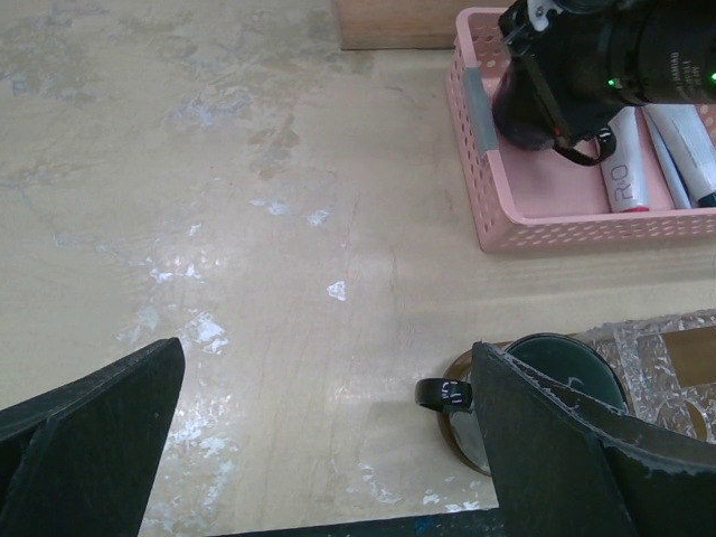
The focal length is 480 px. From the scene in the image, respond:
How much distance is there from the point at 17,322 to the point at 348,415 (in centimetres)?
27.0

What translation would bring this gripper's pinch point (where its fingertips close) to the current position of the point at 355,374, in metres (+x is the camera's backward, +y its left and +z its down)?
(-0.244, -0.007, 0.061)

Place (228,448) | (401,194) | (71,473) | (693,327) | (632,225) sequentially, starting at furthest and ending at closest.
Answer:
(401,194) > (632,225) > (228,448) > (693,327) > (71,473)

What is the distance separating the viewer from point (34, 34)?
455mm

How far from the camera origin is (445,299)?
16.63 inches

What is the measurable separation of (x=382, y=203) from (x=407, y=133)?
3.21 inches

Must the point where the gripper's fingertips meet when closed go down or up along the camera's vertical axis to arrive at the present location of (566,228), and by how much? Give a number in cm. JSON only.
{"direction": "up", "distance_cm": 5.6}

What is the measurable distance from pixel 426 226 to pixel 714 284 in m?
0.284

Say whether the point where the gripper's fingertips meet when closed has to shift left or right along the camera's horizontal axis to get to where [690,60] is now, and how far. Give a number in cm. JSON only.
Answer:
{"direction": "right", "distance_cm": 16.7}

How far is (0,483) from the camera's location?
0.229ft

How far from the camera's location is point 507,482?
0.372ft

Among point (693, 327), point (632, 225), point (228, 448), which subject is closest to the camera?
point (693, 327)

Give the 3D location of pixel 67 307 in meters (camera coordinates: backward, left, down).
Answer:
(-0.378, 0.232, 0.031)

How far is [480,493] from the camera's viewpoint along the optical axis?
1.230 feet

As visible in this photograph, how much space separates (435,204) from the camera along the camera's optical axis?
0.452 meters

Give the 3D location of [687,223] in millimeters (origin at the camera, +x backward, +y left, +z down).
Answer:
(-412, -280, -39)

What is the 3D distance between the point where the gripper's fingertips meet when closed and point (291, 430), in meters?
0.248

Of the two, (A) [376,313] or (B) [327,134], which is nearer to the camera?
(A) [376,313]

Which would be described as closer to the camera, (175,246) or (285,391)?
(285,391)

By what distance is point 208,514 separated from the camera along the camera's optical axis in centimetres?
34.5

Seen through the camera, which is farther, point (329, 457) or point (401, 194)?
point (401, 194)

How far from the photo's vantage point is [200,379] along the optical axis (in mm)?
374

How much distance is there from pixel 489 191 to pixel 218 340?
0.250m

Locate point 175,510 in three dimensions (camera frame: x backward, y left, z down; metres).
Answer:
(-0.343, 0.132, 0.175)

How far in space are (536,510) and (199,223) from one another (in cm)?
37.3

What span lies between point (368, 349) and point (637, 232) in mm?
253

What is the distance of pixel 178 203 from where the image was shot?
41.9 cm
